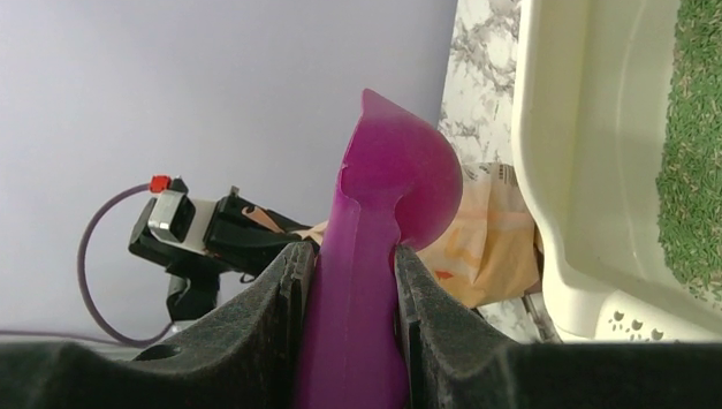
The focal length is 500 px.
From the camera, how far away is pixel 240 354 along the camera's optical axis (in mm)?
70

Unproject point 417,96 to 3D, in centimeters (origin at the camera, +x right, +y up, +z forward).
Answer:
(10.6, 20.2, 92.6)

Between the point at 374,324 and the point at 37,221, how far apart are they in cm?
97.9

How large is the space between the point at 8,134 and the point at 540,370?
1.02m

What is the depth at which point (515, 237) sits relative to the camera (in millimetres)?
480

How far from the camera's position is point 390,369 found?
0.10 meters

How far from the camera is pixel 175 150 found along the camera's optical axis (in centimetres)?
89.5

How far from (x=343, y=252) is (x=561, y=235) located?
262 millimetres

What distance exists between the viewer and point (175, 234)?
49.3 centimetres

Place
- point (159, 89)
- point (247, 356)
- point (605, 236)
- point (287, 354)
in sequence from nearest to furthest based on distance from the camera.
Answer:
point (247, 356), point (287, 354), point (605, 236), point (159, 89)

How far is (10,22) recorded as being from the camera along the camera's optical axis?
789 millimetres

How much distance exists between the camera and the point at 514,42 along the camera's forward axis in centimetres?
63.0

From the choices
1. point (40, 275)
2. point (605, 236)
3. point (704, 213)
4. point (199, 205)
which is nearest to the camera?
point (704, 213)

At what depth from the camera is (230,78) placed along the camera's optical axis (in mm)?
868

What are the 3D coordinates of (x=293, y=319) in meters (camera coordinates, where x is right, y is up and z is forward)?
(-0.014, -0.023, 0.103)

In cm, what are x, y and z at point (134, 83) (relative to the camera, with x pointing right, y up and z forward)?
(-38.5, 20.6, 84.7)

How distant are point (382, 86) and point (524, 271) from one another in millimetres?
519

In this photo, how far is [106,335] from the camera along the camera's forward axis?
988 mm

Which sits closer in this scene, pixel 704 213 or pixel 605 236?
pixel 704 213

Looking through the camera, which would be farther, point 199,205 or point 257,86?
point 257,86

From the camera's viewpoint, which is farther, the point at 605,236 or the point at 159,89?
the point at 159,89

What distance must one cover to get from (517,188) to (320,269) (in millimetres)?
402

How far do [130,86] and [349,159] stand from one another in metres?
0.80
